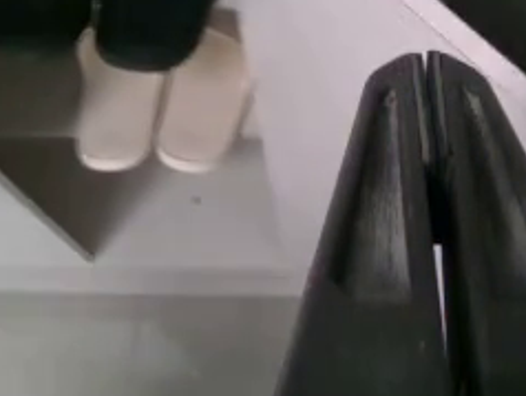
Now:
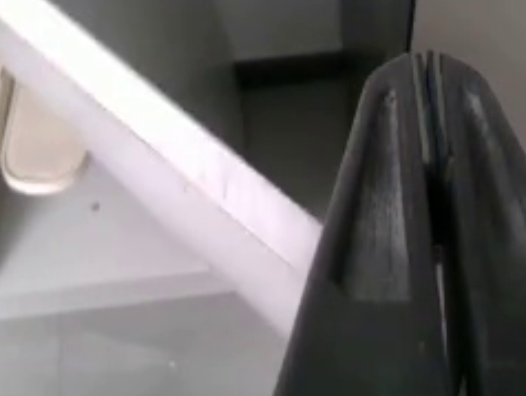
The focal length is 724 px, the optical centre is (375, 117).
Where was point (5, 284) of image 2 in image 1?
[110, 256]
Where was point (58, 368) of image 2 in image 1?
[135, 345]
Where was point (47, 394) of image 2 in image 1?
[122, 367]
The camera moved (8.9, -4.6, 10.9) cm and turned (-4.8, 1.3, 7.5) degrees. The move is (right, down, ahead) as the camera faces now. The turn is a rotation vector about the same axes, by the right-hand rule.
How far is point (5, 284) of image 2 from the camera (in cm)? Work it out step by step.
Match in image 1: (110, 256)
Lens distortion: small
With the camera's turn undone = (110, 256) rotated by (4.8, -1.3, -7.5) degrees = (112, 229)
Disparity in x = 112 - 5 = 107 px
Pixels from centre = 112 - 375 = -263 px
Depth = (focal length * move right - pixels from centre * move ahead) / disparity = (724 * 8.9 - (-263) * 10.9) / 107 = (6443.6 - (-2866.7)) / 107 = 9310.3 / 107 = 87.0 cm
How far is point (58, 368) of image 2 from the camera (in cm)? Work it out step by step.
Match in image 1: (135, 345)
Lens distortion: small
With the camera's turn undone = (135, 345) rotated by (4.8, -1.3, -7.5) degrees = (150, 311)
Disparity in x = 150 - 58 = 92 px
Pixels from centre = 150 - 375 = -225 px
Depth = (focal length * move right - pixels from centre * move ahead) / disparity = (724 * 8.9 - (-225) * 10.9) / 92 = (6443.6 - (-2452.5)) / 92 = 8896.1 / 92 = 96.7 cm
